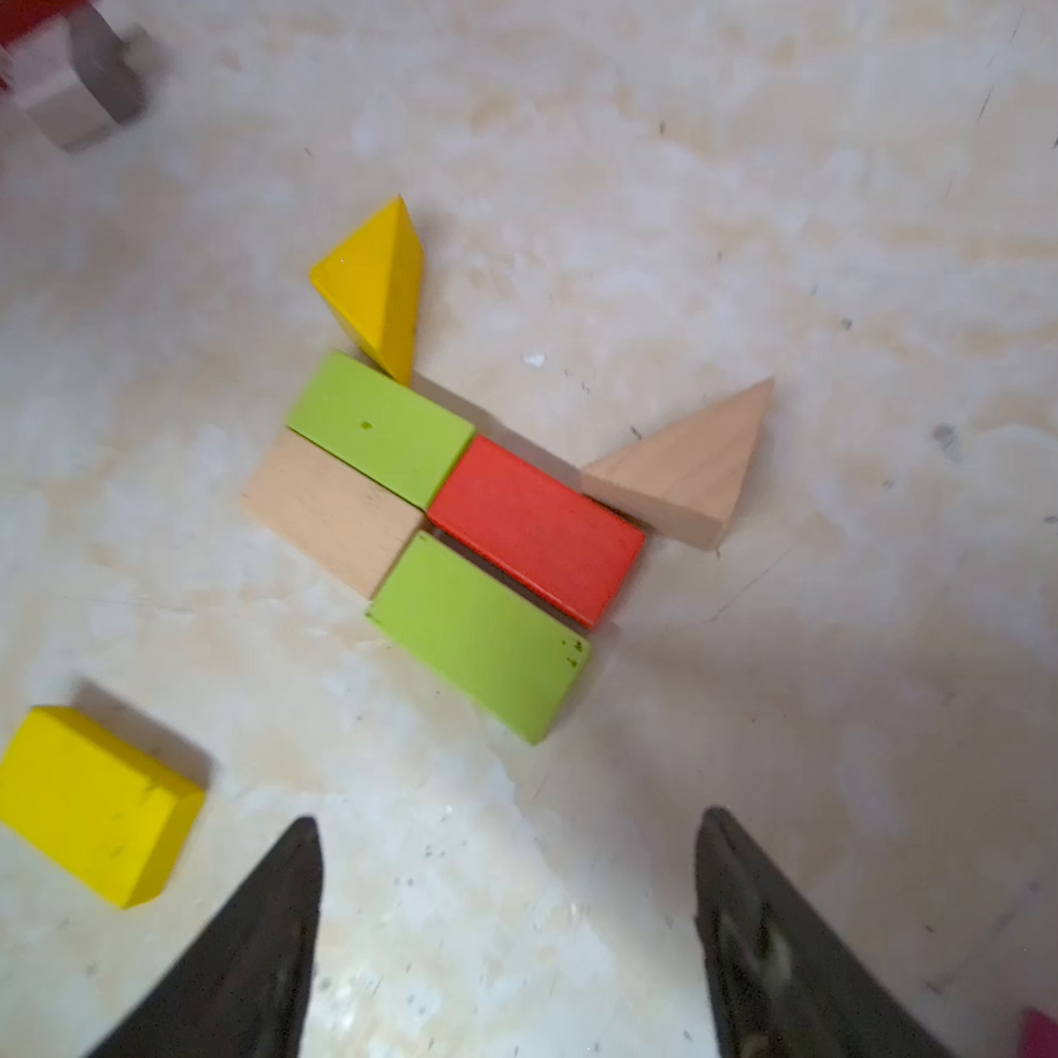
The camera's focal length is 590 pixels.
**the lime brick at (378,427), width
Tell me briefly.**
3.0 cm or so.

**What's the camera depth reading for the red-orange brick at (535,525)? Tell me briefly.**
Depth: 17.3 cm.

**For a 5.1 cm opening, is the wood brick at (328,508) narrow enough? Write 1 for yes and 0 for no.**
1

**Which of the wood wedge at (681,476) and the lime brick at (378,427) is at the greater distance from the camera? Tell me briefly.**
The lime brick.

